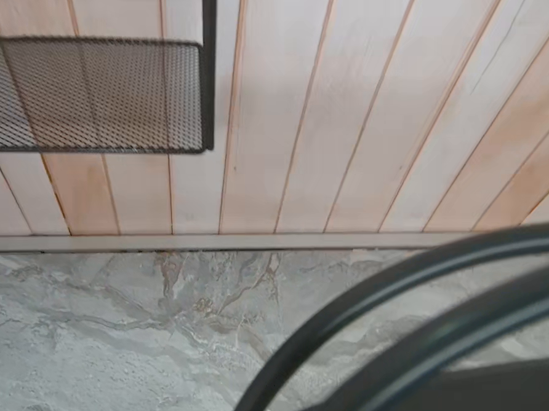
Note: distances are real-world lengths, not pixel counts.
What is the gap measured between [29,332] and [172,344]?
162 millimetres

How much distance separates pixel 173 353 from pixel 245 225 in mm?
198

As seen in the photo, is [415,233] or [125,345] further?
[415,233]

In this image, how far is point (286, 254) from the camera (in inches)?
21.22

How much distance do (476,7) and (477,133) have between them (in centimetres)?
14.4

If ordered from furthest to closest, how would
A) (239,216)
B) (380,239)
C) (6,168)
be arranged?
(380,239) > (239,216) > (6,168)

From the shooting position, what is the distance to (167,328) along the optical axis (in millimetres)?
450

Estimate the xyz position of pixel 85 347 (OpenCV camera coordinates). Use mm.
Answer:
(-210, 147, 419)

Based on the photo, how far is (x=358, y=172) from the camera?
0.532m

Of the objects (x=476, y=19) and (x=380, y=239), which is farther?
(x=380, y=239)

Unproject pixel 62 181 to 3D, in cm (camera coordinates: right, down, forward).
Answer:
(-25.0, -2.6, 46.6)

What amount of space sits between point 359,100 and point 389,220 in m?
0.201

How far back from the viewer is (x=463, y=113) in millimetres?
494

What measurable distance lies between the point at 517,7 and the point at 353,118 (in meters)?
0.151

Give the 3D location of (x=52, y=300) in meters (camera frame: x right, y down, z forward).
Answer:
(-0.262, 0.104, 0.446)

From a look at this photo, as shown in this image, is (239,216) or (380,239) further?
(380,239)

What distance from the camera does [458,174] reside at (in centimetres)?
55.8

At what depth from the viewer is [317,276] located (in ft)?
1.731

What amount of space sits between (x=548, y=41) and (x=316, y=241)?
0.289 m

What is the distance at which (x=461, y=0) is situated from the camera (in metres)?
0.407

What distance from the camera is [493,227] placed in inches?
25.36

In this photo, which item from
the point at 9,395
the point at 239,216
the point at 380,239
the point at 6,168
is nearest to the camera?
the point at 9,395

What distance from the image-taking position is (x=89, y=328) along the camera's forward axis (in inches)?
17.06
